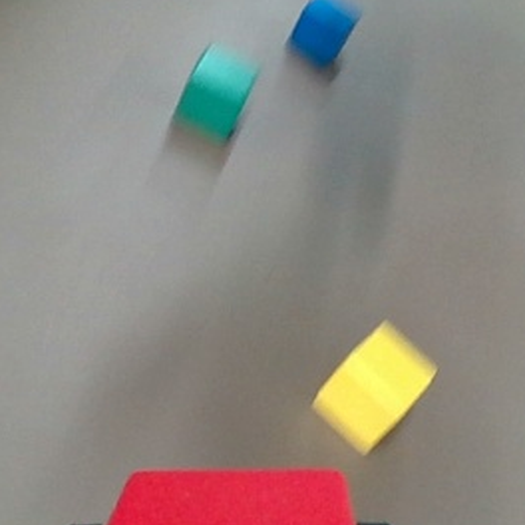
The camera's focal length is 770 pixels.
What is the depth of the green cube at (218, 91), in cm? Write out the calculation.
Physical size ≈ 6.8 cm
Edges: (199, 130), (235, 57)
Apparent size = sqrt((235 - 199)^2 + (130 - 57)^2) = 81 px
Distance from the camera = focal length * physical size / apparent size = 770 * 6.8 / 81 = 64.6 cm
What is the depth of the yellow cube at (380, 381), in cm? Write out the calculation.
Physical size ≈ 7.6 cm
Edges: (336, 430), (412, 346)
Apparent size = sqrt((412 - 336)^2 + (430 - 346)^2) = 113 px
Distance from the camera = focal length * physical size / apparent size = 770 * 7.6 / 113 = 51.8 cm
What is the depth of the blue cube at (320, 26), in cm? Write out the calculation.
Physical size ≈ 5.4 cm
Edges: (300, 15), (345, 40)
Apparent size = sqrt((345 - 300)^2 + (40 - 15)^2) = 51 px
Distance from the camera = focal length * physical size / apparent size = 770 * 5.4 / 51 = 81.5 cm
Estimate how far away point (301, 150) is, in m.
0.717
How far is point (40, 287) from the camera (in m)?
0.490
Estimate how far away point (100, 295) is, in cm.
50.6
